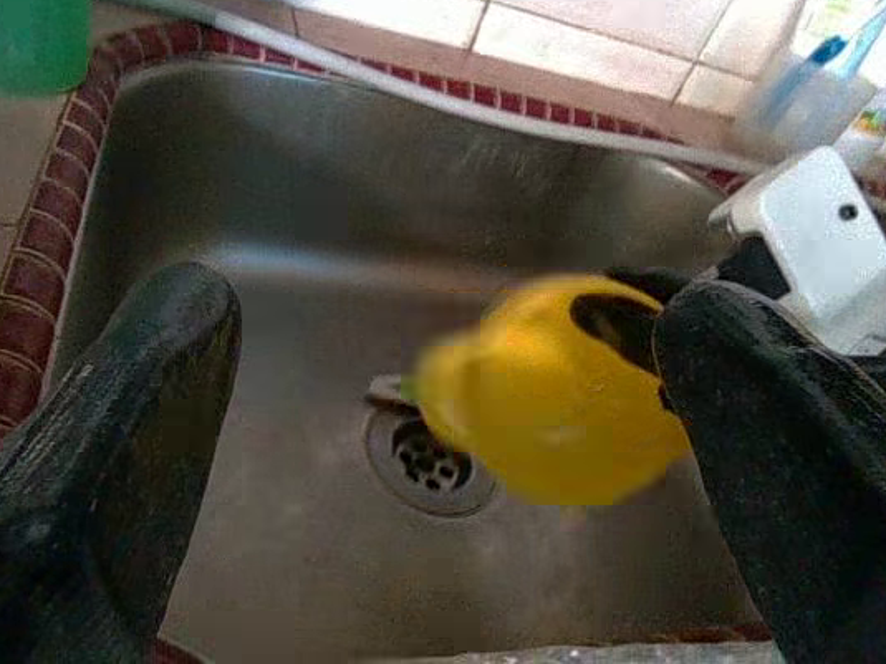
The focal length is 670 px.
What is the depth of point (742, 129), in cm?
49.7
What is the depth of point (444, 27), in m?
0.48
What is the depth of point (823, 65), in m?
0.46
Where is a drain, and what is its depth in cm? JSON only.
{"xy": [431, 477], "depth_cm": 38.9}
